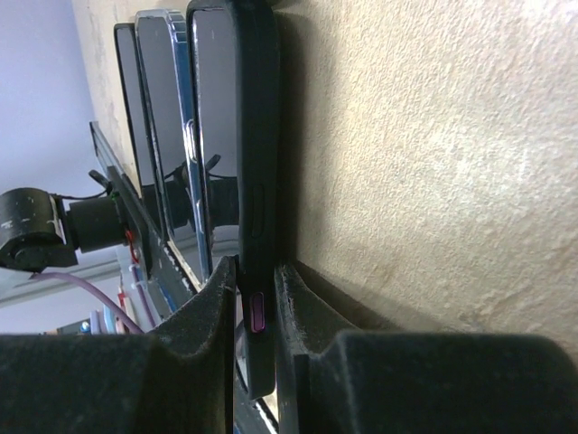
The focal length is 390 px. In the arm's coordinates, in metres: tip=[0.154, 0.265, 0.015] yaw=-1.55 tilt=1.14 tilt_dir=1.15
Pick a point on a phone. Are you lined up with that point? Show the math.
Phone: pixel (231, 26)
Where the gripper would land if it went straight down: (279, 257)
Error right in the picture ≈ 0.000 m
Error up in the picture ≈ 0.081 m
Picture right, in the arm's axes = (cos(yaw), sin(yaw)) = (cos(-1.55), sin(-1.55)) = (0.021, -1.000)
Picture up, in the arm's axes = (-sin(yaw), cos(yaw)) = (1.000, 0.021)
Move = error right * picture right + error up * picture up = 0.000 * (0.021, -1.000) + 0.081 * (1.000, 0.021) = (0.081, 0.002) m
New position = tip + move = (0.154, 0.265) + (0.081, 0.002) = (0.235, 0.267) m
Distance to move = sqrt(0.081^2 + 0.002^2) = 0.081 m
Lined up (within 0.02 m)? 0.081 >= 0.02, so no
